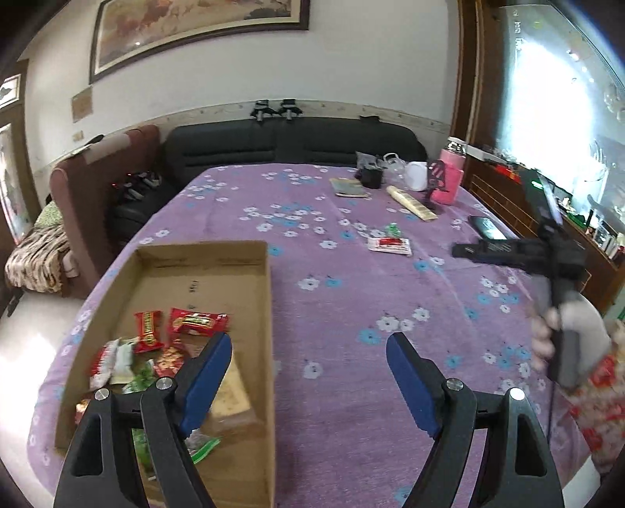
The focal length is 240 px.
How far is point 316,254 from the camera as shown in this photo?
358 millimetres

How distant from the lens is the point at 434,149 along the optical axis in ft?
5.28

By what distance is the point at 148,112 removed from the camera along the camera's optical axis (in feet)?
4.12

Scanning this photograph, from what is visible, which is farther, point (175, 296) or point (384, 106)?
point (384, 106)

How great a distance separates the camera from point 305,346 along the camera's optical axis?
23.6 centimetres

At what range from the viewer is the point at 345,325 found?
26.0 centimetres

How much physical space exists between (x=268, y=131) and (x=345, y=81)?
684 millimetres

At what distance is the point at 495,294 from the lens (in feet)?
1.00

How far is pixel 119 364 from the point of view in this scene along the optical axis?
6.62 inches

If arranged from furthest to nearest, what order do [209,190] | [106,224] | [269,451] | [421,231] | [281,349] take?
[106,224] → [209,190] → [421,231] → [281,349] → [269,451]

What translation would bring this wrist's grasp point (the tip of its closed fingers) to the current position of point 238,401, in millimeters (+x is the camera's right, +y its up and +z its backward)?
(-58, -73, -40)

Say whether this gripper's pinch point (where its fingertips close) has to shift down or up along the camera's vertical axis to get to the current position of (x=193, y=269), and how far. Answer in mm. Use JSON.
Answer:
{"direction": "up", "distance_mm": 36}

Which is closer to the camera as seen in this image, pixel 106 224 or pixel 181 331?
pixel 181 331

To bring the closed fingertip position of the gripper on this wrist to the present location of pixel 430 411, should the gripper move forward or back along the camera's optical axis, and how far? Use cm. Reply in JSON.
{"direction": "back", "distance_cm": 6.6}

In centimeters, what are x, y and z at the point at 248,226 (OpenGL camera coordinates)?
(-10.6, 7.7, -40.8)

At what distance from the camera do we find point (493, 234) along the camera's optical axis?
432 mm

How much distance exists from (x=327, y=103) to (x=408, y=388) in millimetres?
1801

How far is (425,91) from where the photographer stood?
130.5 centimetres

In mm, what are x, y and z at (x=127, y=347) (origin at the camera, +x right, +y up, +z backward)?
(-184, -78, -182)

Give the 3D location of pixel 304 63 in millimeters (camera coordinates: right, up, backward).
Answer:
(-29, 1419, -1203)

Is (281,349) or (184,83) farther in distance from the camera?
(184,83)

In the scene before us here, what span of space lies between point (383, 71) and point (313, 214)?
1.63m

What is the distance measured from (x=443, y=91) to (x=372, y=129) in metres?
0.81

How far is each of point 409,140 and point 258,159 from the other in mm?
1051

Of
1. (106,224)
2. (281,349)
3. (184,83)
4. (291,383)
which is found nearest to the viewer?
(291,383)

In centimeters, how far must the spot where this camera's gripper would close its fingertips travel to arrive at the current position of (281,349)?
11.4

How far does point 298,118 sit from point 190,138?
728 mm
